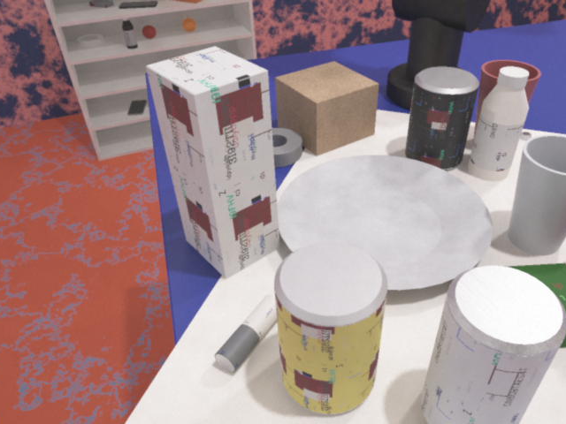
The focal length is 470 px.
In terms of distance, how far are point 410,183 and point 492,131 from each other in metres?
0.108

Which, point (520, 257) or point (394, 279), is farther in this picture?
point (520, 257)

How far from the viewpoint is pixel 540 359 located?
0.245m

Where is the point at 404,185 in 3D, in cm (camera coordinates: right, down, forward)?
(14.5, -3.2, 55.3)

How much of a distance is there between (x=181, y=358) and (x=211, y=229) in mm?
113

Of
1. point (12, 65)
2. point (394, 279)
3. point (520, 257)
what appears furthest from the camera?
point (12, 65)

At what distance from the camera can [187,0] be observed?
213.4 centimetres

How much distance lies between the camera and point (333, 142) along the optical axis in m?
0.630

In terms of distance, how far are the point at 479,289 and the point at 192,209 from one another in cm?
27.1

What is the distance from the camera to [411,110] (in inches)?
22.43

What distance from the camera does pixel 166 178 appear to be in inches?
23.71

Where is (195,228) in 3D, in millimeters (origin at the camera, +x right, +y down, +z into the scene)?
(-86, 16, 465)

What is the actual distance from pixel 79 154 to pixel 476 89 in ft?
7.396

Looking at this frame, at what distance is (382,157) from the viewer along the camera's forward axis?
57.8cm

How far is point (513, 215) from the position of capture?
464 millimetres

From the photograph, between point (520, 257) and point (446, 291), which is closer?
point (446, 291)

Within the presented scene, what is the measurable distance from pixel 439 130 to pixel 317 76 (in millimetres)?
189

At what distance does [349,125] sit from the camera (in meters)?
0.629

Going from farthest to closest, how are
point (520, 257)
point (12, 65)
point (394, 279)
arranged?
point (12, 65), point (520, 257), point (394, 279)

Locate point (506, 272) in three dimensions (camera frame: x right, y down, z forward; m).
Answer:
(0.137, 0.037, 0.282)

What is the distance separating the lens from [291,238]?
47.1 centimetres

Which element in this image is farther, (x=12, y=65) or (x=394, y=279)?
(x=12, y=65)

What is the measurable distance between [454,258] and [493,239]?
0.228ft
